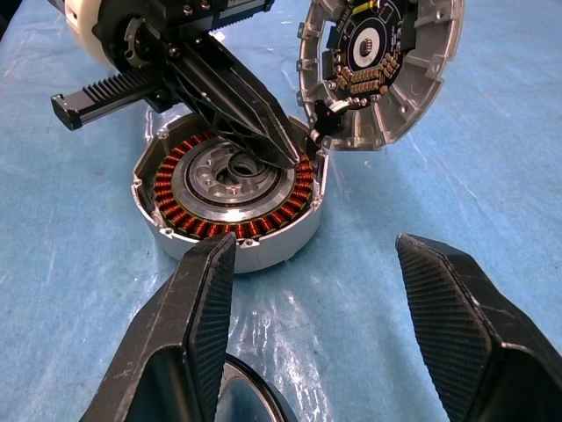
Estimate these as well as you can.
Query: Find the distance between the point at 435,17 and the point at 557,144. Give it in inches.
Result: About 6.7 in
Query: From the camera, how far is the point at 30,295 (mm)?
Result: About 162 mm
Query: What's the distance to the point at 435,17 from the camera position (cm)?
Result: About 11.4 cm
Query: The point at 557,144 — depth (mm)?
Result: About 222 mm
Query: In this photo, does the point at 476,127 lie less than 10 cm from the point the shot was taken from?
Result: No
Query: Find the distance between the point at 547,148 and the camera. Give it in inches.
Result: About 8.7 in
